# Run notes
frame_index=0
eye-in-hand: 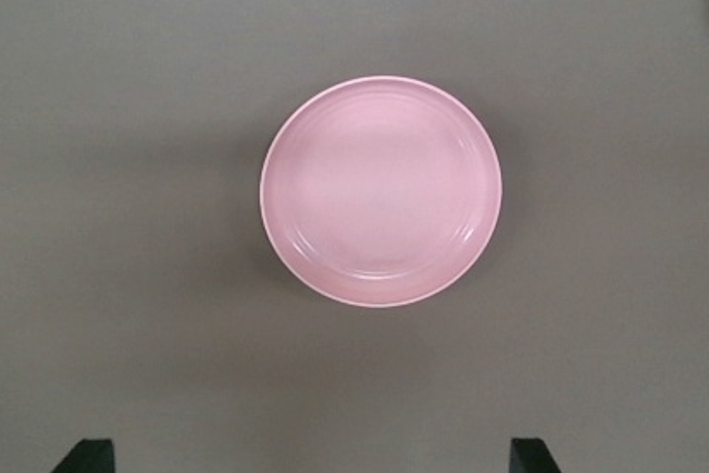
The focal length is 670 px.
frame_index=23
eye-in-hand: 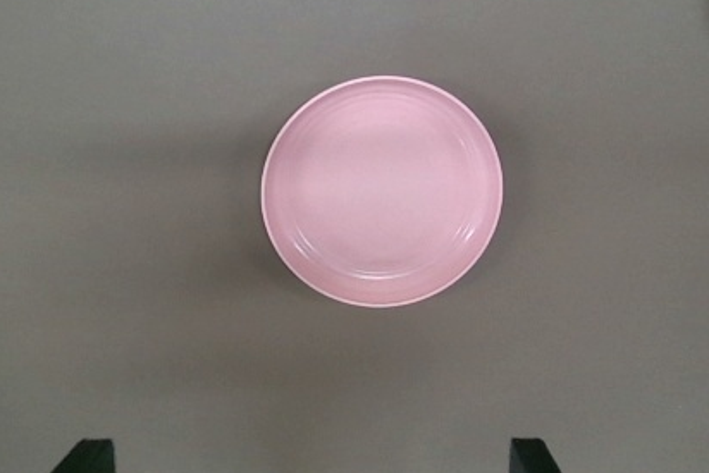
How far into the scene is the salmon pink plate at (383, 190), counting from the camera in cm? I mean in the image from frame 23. 56.8 cm
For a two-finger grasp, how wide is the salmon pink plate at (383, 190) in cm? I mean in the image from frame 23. 19.8 cm
